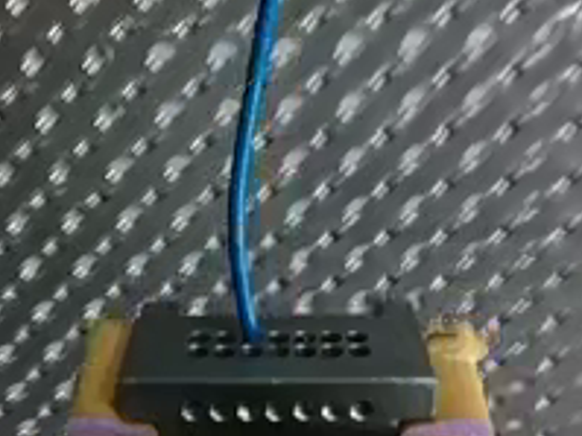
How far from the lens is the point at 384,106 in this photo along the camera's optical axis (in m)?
0.283

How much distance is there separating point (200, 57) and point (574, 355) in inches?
6.99

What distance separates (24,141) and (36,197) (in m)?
0.022

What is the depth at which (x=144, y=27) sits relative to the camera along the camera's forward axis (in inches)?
10.76

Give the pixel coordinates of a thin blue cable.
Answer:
(250,144)

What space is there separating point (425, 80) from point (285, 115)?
0.046 metres

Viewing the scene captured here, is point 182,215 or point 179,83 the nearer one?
point 179,83

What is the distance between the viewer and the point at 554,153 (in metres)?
0.290

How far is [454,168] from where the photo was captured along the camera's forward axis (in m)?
0.294

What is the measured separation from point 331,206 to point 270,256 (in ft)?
0.099

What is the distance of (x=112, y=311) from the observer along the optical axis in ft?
1.087

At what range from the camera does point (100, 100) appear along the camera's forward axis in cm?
28.6

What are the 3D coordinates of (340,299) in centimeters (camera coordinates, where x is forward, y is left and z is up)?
(32.4, -1.8, -3.0)

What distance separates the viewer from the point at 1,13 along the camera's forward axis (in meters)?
0.273

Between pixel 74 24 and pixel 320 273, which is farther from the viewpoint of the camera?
pixel 320 273

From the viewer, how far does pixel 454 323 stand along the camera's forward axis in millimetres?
325

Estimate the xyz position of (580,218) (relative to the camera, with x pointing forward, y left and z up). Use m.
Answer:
(0.302, -0.098, 0.000)

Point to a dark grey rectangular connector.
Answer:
(273,381)
